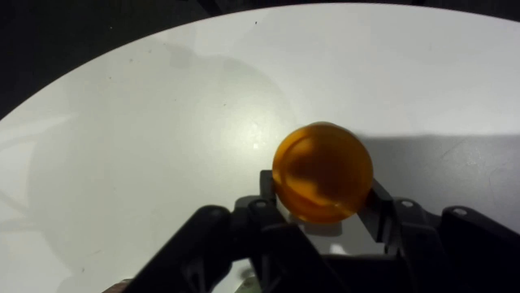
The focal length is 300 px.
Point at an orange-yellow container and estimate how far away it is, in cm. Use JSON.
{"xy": [322, 162], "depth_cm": 14.8}
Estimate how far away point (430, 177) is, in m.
0.213
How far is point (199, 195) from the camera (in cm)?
24.8
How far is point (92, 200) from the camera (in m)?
0.268
